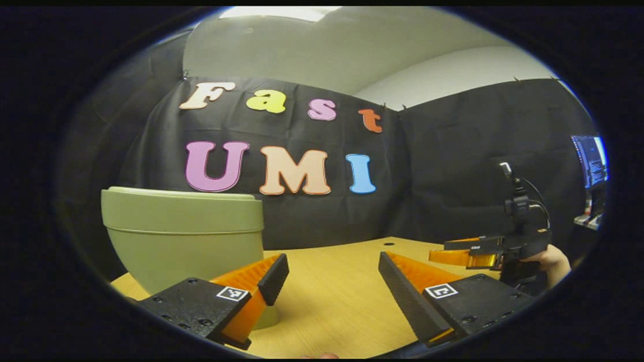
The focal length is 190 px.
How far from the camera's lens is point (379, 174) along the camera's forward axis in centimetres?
101.6

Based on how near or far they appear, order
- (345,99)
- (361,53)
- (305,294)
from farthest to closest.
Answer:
(361,53), (345,99), (305,294)

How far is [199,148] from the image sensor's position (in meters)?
0.698

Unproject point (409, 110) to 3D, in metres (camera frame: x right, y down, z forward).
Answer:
(0.616, -0.575, 1.091)

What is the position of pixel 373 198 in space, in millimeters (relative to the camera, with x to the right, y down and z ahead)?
(291, 112, 979)

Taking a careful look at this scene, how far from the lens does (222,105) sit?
782 mm

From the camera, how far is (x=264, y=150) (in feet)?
2.679

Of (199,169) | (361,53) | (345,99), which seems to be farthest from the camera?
(361,53)

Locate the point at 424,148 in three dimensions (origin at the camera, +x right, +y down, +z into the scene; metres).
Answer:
(0.614, -0.228, 0.947)

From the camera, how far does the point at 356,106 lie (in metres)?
1.068

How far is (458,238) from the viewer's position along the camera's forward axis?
2.386ft

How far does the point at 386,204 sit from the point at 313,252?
20.72 inches

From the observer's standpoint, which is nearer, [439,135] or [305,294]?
[305,294]

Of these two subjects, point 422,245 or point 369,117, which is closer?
point 422,245

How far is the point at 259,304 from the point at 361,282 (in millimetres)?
422

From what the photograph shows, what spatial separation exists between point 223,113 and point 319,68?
150.6 cm

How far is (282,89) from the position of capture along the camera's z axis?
924 mm

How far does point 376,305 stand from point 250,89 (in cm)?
117.7

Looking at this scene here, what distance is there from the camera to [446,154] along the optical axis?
0.821 m

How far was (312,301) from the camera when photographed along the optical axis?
31.2 centimetres

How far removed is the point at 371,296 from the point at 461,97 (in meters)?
1.283

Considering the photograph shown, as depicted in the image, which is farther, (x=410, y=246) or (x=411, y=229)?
(x=411, y=229)

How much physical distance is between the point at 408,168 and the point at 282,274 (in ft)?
3.748
